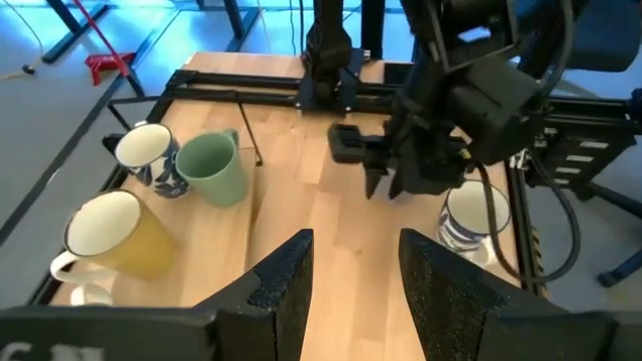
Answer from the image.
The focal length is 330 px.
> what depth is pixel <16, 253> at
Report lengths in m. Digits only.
1.52
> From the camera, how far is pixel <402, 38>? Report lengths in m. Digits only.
2.19
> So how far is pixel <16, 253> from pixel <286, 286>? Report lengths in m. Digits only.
2.05
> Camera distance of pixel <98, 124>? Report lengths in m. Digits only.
1.98
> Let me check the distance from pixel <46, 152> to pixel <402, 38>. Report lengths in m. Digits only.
2.28
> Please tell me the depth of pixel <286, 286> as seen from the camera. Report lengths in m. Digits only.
0.07
